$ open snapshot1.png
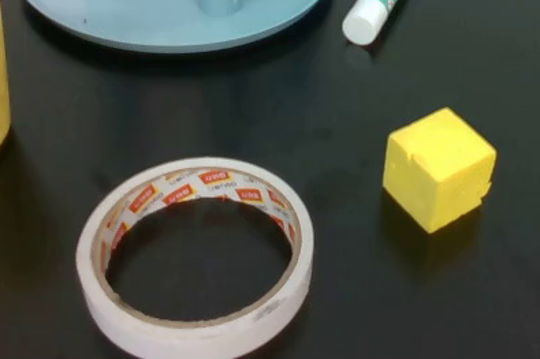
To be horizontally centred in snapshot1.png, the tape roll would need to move right.
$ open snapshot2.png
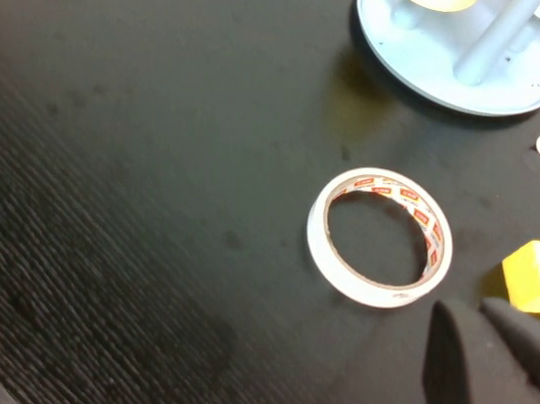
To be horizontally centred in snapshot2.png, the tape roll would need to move left.
